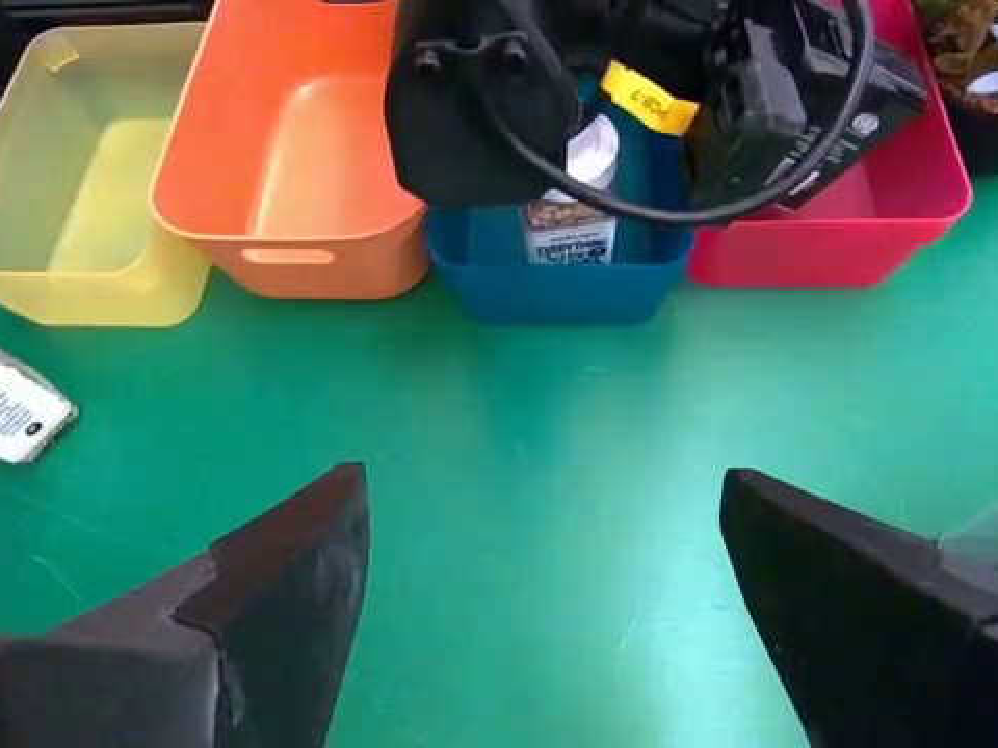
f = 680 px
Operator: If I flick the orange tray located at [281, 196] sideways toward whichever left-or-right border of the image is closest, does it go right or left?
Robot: left
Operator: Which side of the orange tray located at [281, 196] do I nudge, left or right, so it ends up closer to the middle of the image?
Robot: left
